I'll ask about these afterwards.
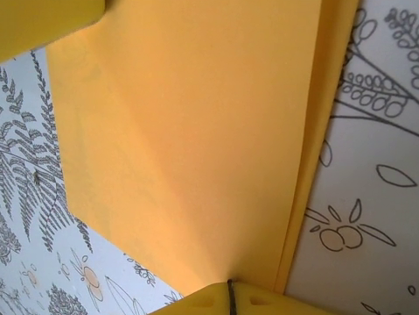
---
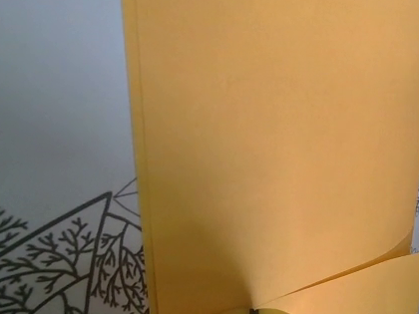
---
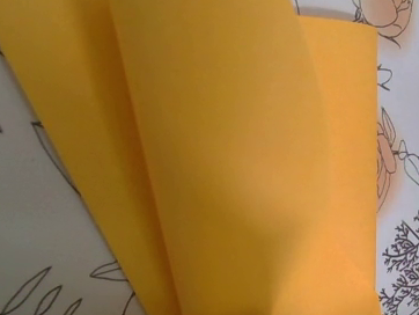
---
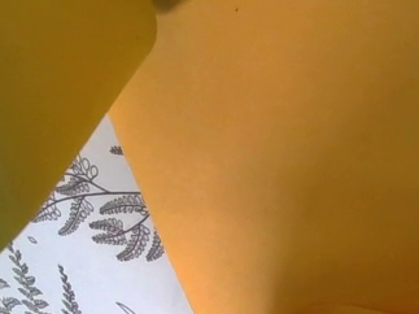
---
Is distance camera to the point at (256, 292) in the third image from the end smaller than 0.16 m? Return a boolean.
true
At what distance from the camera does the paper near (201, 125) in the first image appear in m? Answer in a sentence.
The camera depth at the paper near (201, 125) in the first image is 0.077 m.
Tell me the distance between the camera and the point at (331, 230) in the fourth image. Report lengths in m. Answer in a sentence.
The picture puts the point at (331, 230) in the fourth image at a depth of 0.073 m.
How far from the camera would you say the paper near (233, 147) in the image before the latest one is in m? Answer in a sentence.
In camera coordinates, the paper near (233, 147) in the image before the latest one has a depth of 0.074 m.
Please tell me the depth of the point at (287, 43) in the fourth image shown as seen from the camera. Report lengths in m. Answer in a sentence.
The z-distance from the camera to the point at (287, 43) in the fourth image shown is 0.066 m.
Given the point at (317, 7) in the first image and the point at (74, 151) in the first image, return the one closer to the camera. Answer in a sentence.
Looking at the point at (317, 7) in the first image and the point at (74, 151) in the first image, what sits nearer the lens is the point at (317, 7) in the first image.
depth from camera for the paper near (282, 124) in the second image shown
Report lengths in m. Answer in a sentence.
The camera sees the paper near (282, 124) in the second image shown at a depth of 0.086 m.
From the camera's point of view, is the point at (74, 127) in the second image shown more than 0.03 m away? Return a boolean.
true
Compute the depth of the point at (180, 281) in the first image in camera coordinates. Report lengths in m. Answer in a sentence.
By my estimate, the point at (180, 281) in the first image is 0.105 m from the camera.
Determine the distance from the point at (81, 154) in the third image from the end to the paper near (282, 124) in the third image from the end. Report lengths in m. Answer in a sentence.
Between the point at (81, 154) in the third image from the end and the paper near (282, 124) in the third image from the end, the distance is 0.043 m.
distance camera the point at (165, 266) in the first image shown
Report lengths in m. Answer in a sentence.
Relative to the camera, the point at (165, 266) in the first image shown sits at a depth of 0.108 m.
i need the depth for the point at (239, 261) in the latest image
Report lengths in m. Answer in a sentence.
The point at (239, 261) in the latest image sits 0.087 m from the camera.
